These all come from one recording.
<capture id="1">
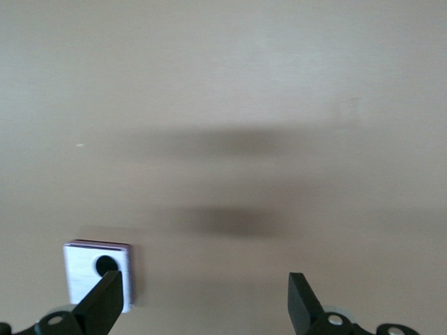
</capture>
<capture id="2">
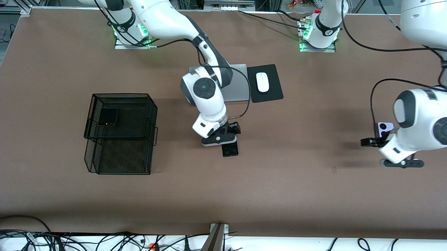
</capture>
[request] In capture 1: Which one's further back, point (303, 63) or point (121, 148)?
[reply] Point (121, 148).
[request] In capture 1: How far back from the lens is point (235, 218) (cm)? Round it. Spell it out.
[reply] Thirty centimetres.
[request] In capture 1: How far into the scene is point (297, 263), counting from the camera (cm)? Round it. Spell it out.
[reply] Thirty-one centimetres.
